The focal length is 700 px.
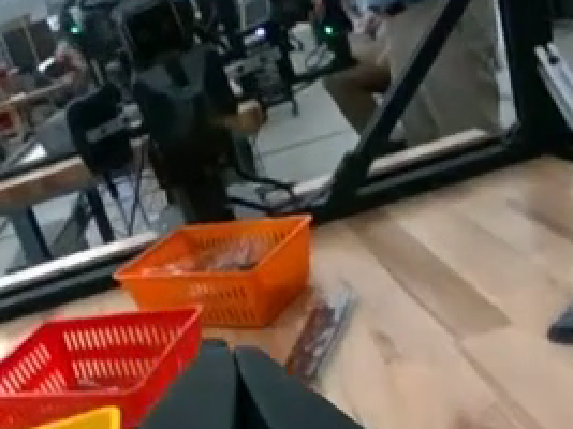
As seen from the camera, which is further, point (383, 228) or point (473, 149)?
point (473, 149)

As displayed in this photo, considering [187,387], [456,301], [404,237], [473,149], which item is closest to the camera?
[187,387]

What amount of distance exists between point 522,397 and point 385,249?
0.290 meters

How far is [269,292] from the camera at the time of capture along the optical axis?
0.612 m

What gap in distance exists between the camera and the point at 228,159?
772 millimetres

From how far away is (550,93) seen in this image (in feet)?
2.758

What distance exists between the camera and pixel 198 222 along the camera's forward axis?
30.00 inches

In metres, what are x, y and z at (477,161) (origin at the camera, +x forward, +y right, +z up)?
(0.861, 0.216, 0.059)

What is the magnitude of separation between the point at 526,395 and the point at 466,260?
217 millimetres

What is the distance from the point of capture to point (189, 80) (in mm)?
582

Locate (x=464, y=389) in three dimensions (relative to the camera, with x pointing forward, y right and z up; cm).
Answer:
(45.9, 11.1, -11.2)

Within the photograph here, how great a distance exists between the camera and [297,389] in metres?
0.088

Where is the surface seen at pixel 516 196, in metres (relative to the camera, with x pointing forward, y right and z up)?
(0.765, 0.231, 0.017)

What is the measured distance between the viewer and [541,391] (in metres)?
0.438

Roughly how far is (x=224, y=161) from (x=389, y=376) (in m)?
0.345

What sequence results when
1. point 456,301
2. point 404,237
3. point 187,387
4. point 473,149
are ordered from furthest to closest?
point 473,149, point 404,237, point 456,301, point 187,387

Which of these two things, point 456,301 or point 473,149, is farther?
point 473,149

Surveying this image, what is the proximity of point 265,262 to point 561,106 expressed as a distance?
0.410 m

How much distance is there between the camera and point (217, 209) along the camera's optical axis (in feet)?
2.517

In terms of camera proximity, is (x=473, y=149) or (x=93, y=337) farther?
(x=473, y=149)

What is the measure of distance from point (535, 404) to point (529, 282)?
0.164 m

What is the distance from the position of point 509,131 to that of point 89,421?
0.648 metres

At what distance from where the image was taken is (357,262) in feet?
2.304
